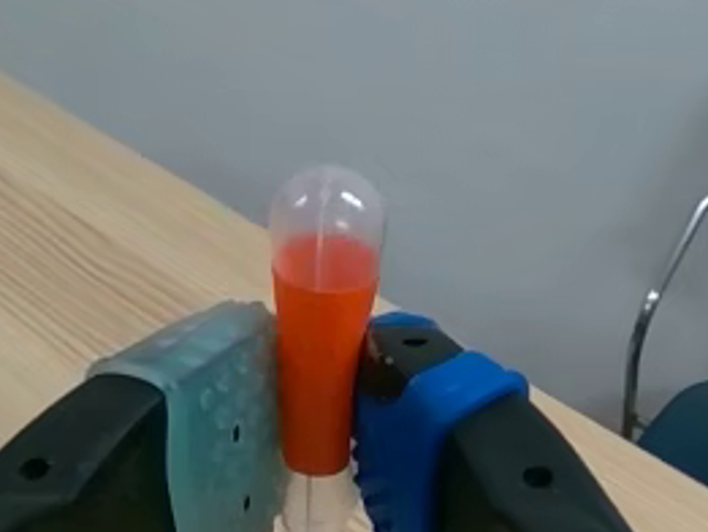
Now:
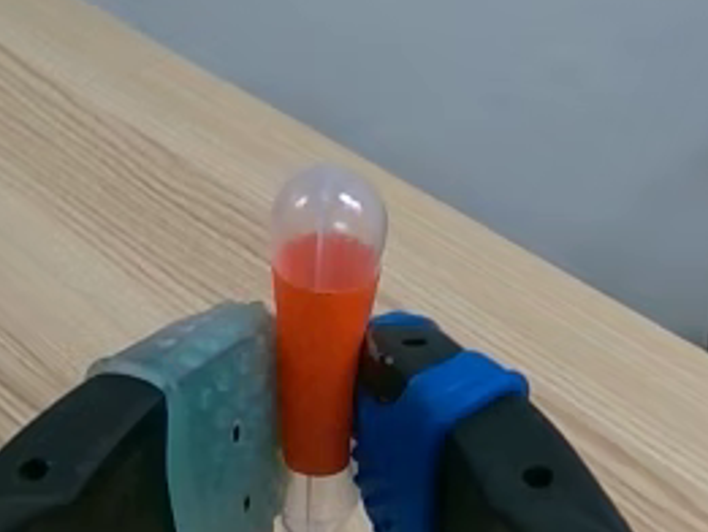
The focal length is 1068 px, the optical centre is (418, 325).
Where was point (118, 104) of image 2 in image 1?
[50, 186]
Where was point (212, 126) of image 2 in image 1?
[140, 207]
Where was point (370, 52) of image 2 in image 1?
[301, 130]
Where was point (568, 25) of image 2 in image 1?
[488, 107]
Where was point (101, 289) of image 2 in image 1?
[29, 363]
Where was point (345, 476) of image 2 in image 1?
on the gripper
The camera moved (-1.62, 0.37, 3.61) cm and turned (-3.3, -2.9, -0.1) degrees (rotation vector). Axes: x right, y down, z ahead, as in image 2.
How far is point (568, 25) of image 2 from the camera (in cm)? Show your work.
Match in image 1: (488, 107)
Lens distortion: small
Without the rotation = (488, 107) rotated by (3.3, 2.9, 0.1) degrees = (544, 41)
Shift in x = 544 − 568 = -24 px
Pixels from centre = 544 − 418 = 126 px
Depth = (focal length × move right − pixels from centre × move ahead) / shift = (1068 × (-1.62) − 126 × 3.61) / (-24) = (-1730.16 − 454.86) / (-24) = -2185.02 / (-24) = 91.0 cm
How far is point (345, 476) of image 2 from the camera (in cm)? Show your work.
Match in image 1: it moves with the camera, so can't triangulate
Depth ≈ 12.3 cm
